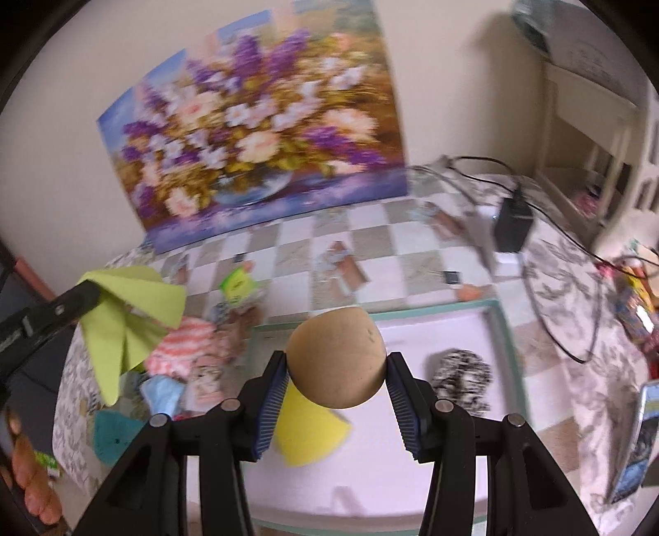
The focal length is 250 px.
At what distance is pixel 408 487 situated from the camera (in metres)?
0.183

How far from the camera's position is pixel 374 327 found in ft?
0.388

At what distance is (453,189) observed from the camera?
40.4 cm

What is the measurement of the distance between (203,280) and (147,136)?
32.5 centimetres

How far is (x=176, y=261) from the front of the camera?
478 millimetres

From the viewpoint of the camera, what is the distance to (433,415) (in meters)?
0.072

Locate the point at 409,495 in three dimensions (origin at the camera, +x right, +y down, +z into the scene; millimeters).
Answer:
(73, 199, 178)

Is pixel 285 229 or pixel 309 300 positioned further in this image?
pixel 285 229

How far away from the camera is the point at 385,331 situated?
0.933 ft

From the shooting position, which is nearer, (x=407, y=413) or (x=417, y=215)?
(x=407, y=413)

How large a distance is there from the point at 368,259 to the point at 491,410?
0.823 ft

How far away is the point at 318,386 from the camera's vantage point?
4.23 inches

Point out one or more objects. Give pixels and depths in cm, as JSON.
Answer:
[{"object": "checked tablecloth", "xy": [416, 235], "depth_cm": 35.7}, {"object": "small green packet", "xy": [238, 285], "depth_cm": 35.2}]

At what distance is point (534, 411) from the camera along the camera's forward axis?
0.613 ft

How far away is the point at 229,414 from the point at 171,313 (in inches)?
5.14

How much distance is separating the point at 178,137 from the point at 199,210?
16.3cm

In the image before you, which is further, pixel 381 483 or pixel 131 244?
pixel 131 244

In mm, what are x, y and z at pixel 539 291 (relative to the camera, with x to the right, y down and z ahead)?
(281, 2, 262)
